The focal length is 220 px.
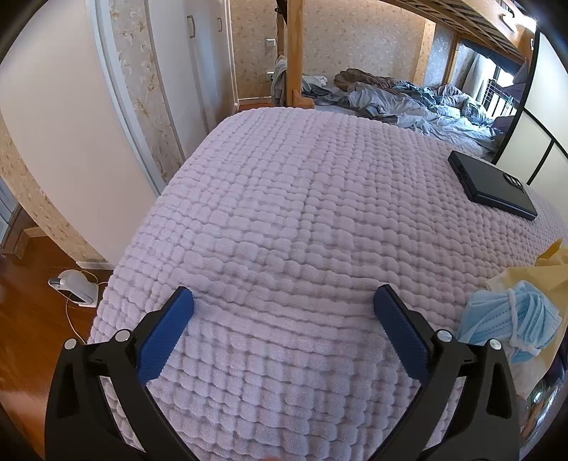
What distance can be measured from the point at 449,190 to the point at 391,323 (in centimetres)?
15.7

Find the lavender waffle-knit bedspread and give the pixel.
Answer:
(284, 213)

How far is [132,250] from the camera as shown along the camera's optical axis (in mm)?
133

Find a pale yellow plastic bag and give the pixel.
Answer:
(525, 277)

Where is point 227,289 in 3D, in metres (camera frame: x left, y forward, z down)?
(0.032, 0.121, 0.033)

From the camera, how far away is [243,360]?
9.9cm

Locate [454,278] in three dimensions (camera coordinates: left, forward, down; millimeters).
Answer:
(-120, 117, 32)

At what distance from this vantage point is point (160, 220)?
148mm

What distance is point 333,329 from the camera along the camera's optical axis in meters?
0.107

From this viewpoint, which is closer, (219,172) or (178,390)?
(178,390)

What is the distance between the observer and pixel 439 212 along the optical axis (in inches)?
5.96

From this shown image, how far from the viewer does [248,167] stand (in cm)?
18.0

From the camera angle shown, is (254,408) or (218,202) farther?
(218,202)

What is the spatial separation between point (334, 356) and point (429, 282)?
77 millimetres

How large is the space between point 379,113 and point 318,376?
115.9 cm

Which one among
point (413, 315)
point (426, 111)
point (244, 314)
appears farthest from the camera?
point (426, 111)

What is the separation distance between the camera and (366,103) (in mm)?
1010

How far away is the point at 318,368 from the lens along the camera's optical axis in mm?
96

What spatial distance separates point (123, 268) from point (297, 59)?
33.80 inches
